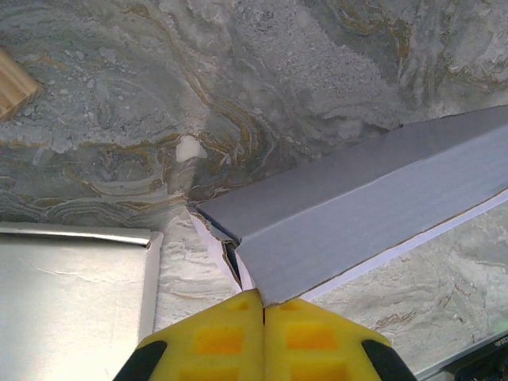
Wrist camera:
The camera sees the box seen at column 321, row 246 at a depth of 97 mm.
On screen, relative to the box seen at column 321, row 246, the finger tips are lower.
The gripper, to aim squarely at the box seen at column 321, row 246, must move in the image up.
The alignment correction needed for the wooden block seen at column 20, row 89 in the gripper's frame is 132 mm to the left and 49 mm up.
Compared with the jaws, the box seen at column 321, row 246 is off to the right.
